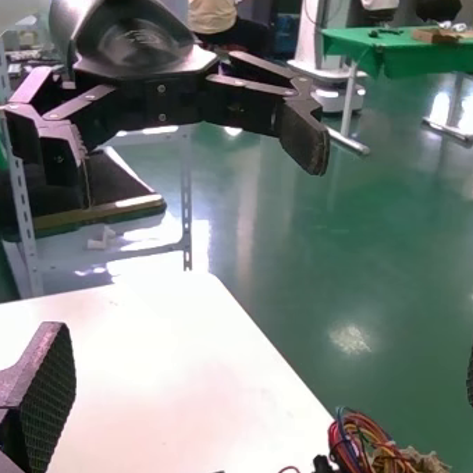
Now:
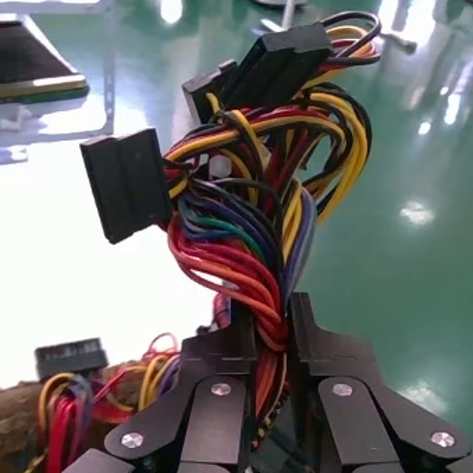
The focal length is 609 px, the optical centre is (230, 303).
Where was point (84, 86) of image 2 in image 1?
[161, 204]
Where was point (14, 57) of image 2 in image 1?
[98, 182]
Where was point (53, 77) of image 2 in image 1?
[133, 197]
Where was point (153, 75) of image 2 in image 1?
[220, 186]
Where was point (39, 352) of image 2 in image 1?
out of view
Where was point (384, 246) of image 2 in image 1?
[461, 339]
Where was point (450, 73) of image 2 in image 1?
out of view
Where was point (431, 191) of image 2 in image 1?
out of view
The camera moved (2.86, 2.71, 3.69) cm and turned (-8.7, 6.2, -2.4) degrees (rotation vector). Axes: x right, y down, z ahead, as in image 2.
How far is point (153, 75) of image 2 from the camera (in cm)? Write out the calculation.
Same point in image 1: (220, 186)
Lens distortion: small
Without the rotation = (220, 186) rotated by (8.7, -6.2, 2.4) degrees = (159, 83)
Parallax in y = 83 - 75 = 8 px, too small to triangulate
Depth by eye ≈ 306.7 cm
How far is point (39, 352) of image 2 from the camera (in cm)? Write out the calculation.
Same point in image 1: out of view, so can't triangulate
Depth by eye ≈ 36.3 cm
